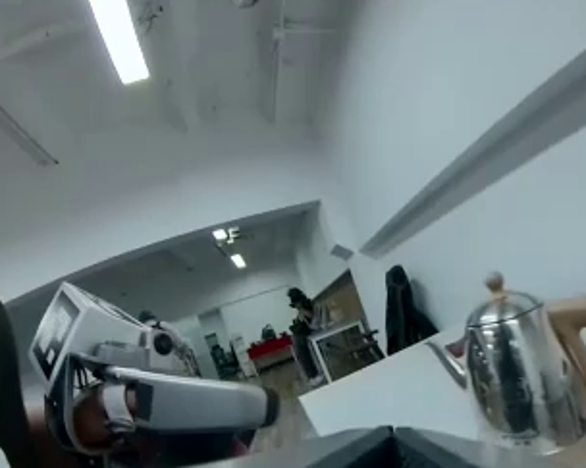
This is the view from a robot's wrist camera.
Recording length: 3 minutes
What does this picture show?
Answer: It shows a tilted view of a white-walled indoor room, with a shiny metal kettle on the right and a grey and white device at the lower left.
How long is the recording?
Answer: 3 minutes
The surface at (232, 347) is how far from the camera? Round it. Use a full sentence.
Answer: The surface at (232, 347) lies at roughly 471 centimetres from the camera.
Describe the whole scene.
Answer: The view is tilted, looking across a room with white walls and a high ceiling with a bright light. A shiny metal kettle stands on a white surface at the right, and a grey and white device is at the lower left. In the background, a person in dark clothing is near a white-framed table, with something red further back.
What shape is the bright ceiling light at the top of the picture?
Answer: It is a long, narrow rectangle.
